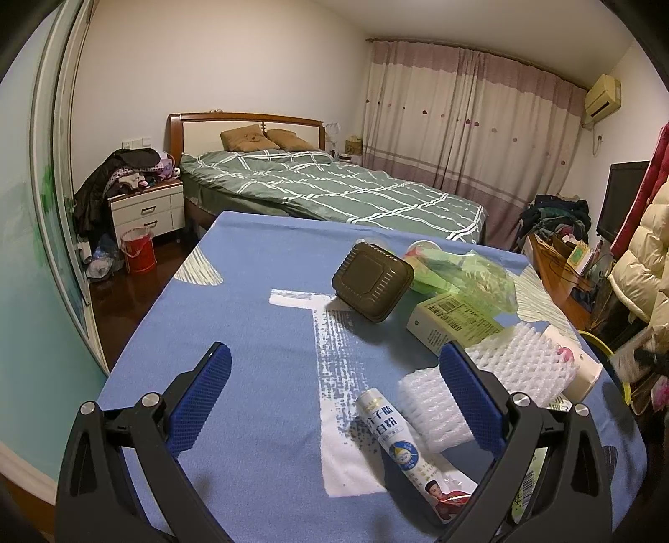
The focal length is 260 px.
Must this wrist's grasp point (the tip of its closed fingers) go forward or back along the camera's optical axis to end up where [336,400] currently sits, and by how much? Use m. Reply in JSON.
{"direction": "forward", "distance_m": 0.042}

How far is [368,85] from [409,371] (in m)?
3.825

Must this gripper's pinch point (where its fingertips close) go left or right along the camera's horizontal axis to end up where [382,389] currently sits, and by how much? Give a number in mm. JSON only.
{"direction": "right", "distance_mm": 41}

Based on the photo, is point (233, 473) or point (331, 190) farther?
point (331, 190)

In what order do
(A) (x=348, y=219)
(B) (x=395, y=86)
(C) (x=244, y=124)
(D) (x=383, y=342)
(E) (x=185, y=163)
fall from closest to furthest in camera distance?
(D) (x=383, y=342) → (A) (x=348, y=219) → (E) (x=185, y=163) → (C) (x=244, y=124) → (B) (x=395, y=86)

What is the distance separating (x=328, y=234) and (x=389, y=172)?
10.267 feet

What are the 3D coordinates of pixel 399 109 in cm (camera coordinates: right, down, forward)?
(88.1, -215.8, 274.7)

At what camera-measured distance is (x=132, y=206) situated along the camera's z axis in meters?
1.295

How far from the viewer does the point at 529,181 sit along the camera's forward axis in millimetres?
2116

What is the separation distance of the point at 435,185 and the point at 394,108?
116.8 centimetres

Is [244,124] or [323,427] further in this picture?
[244,124]

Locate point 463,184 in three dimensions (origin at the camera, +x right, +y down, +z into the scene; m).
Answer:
(1.565, -1.082, 2.629)

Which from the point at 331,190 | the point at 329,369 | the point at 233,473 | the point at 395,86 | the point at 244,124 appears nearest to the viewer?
the point at 233,473

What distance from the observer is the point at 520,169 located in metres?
2.143

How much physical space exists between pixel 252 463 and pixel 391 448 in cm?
8.5

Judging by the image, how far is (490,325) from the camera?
0.734 ft

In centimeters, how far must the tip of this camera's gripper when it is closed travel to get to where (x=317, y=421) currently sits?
7.0

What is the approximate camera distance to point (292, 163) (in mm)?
2014

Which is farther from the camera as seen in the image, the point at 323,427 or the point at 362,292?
the point at 362,292

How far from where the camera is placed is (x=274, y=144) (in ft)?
6.870

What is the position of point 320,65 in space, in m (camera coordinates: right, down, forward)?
(-0.132, -2.516, 2.314)

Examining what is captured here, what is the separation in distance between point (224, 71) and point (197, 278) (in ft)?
7.977

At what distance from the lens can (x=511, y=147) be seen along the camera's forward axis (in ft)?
6.931

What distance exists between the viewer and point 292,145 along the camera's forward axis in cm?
223.3

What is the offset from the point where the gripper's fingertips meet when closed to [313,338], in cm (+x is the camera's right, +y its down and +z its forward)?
(-1.6, 2.1, 9.3)

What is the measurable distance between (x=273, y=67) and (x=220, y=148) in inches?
42.04

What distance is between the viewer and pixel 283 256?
1.085ft
